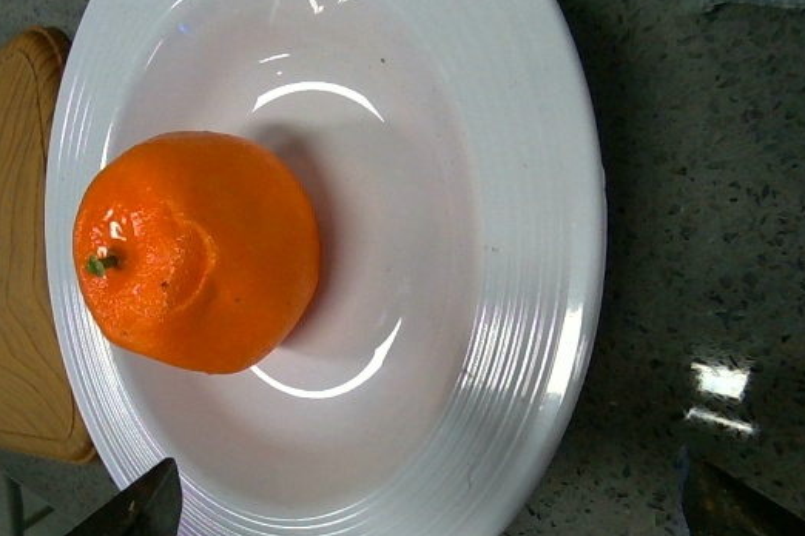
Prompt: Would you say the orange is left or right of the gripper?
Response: Left

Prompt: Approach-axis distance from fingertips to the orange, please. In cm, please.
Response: 7.3 cm

